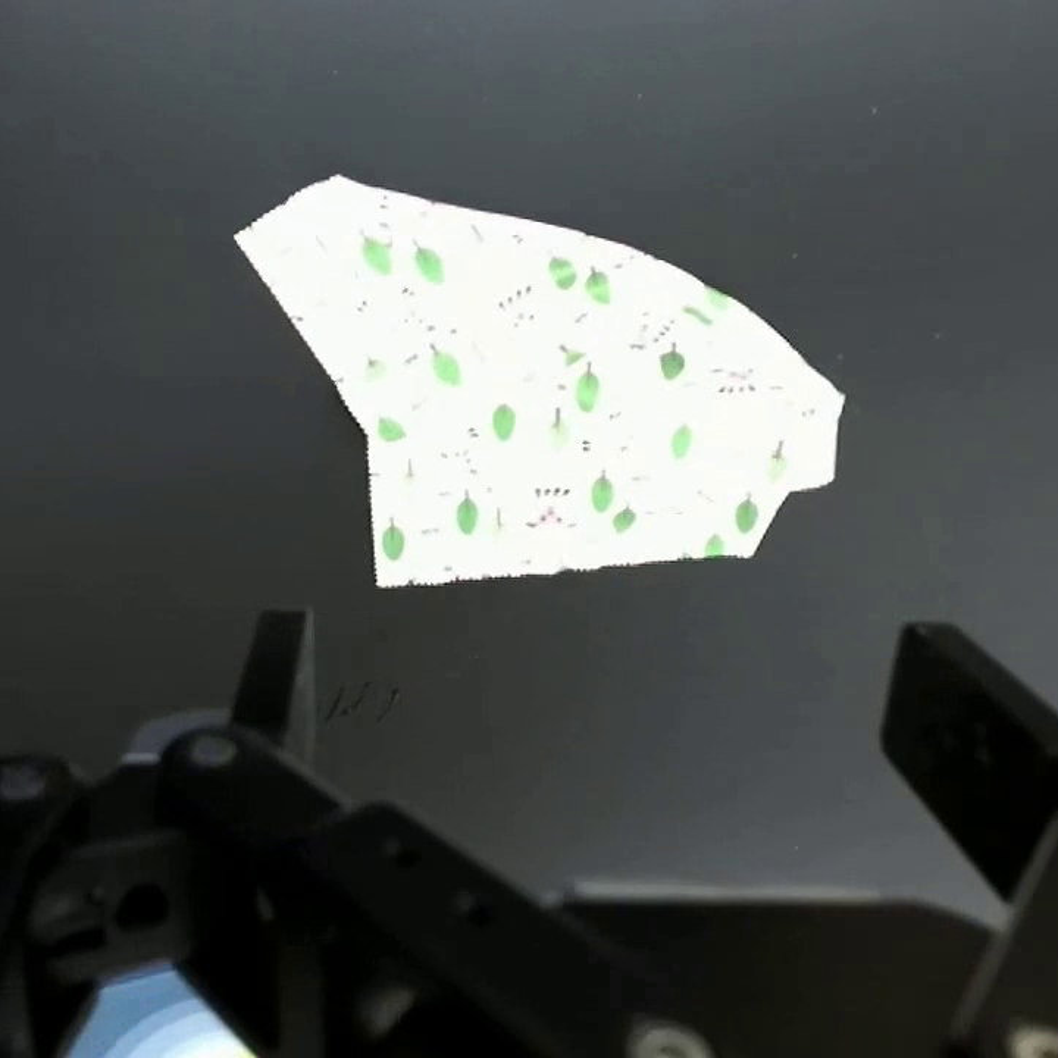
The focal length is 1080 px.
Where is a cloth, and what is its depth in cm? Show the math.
Pixel: (545, 384)
Endpoints: (530, 220), (561, 571)
Size in the image = sqrt((561 - 530)^2 + (571 - 220)^2) = 352 px
Physical size: about 17.8 cm
Distance from the camera = focal length * physical size / size in the image = 1080 * 17.8 / 352 = 54.6 cm
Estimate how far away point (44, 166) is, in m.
0.462
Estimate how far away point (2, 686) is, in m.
0.558
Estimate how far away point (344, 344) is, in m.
0.504
